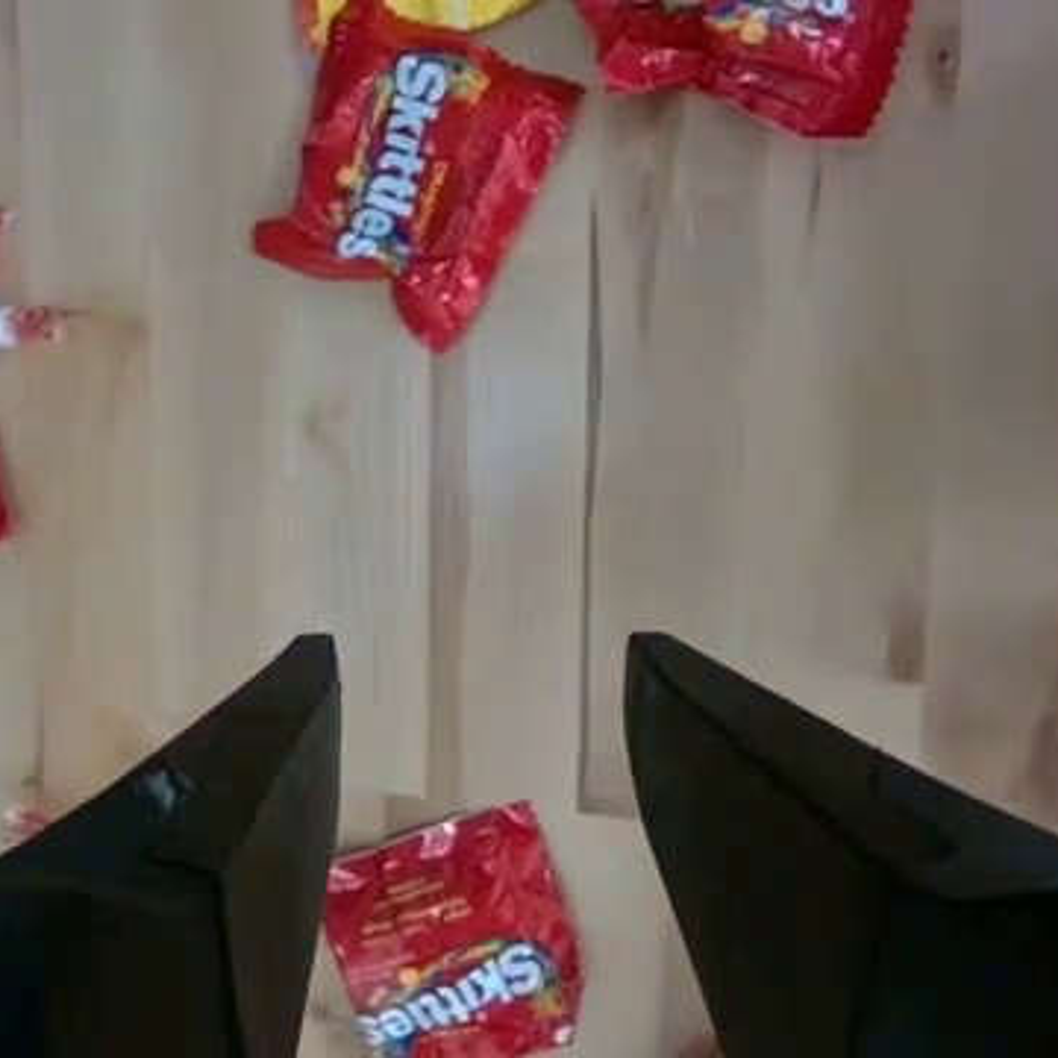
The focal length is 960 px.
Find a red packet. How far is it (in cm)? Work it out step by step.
Pixel: (451, 927)
Opposite edges: (346, 984), (571, 909)
Apparent span = √((571 - 346)² + (984 - 909)²) = 237 px
Real span ≈ 7.1 cm
Depth = focal length · real span / apparent span = 960 · 7.1 / 237 = 28.8 cm
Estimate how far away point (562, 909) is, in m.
0.274
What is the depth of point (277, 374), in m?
0.281
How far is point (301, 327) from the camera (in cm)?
27.8
